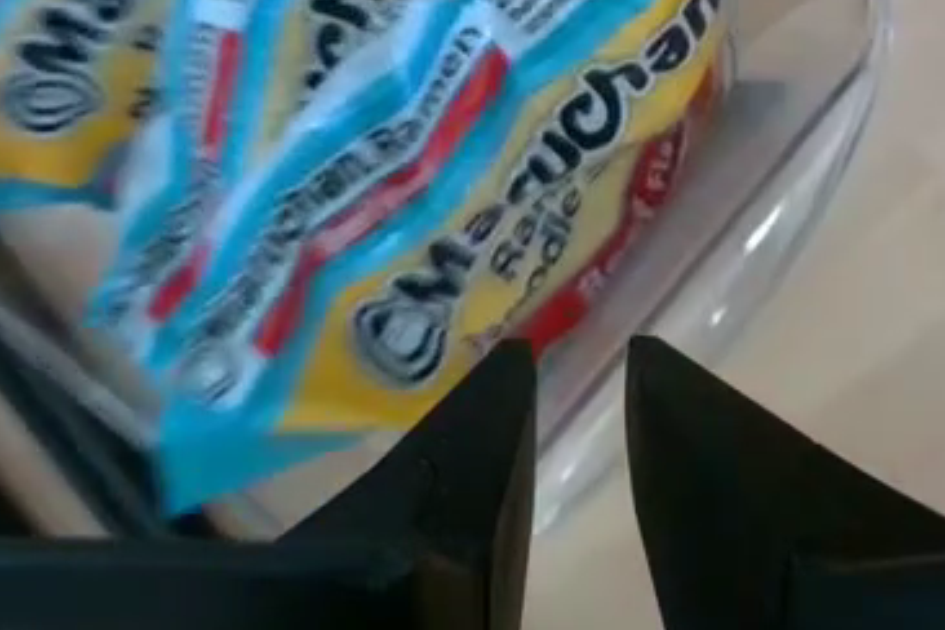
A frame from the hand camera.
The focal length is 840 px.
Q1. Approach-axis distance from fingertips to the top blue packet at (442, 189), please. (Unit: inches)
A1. Approximately 1.4 inches.

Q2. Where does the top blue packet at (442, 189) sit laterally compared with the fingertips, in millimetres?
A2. That's 19 millimetres to the left.

